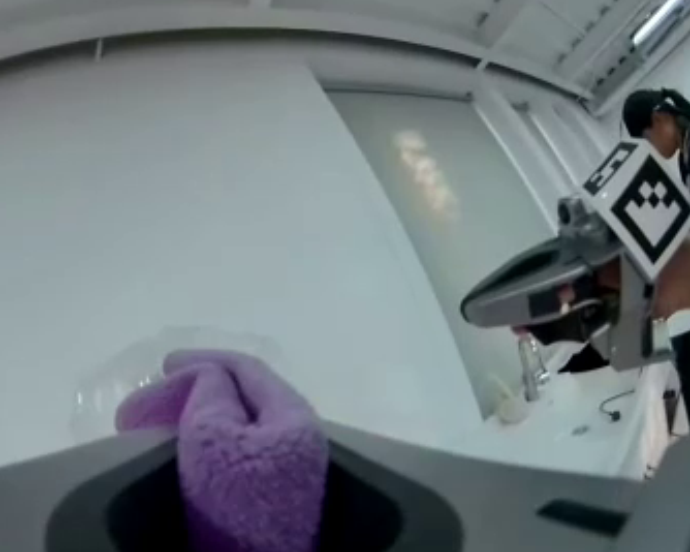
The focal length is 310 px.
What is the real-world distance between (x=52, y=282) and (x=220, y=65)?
3.569ft

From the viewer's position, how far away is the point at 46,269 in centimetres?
58.1

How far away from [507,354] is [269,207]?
1099mm

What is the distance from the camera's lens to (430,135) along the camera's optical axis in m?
1.641

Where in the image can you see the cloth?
(251,491)

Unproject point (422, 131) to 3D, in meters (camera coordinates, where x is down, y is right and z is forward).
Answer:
(-0.761, 0.441, 1.624)

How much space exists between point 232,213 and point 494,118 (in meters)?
1.914

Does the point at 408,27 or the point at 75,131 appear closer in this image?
the point at 75,131

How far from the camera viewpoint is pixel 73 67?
78.9cm

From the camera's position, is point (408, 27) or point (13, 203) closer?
point (13, 203)

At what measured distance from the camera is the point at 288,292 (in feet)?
2.848

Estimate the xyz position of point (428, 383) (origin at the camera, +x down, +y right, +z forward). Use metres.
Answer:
(0.329, 0.267, 0.974)

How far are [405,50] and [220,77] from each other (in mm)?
1169

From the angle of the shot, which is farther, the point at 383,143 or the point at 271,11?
the point at 383,143

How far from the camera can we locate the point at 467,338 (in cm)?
121.1

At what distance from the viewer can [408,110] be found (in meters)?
1.650

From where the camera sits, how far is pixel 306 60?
4.332 ft

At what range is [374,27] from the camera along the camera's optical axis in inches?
52.97
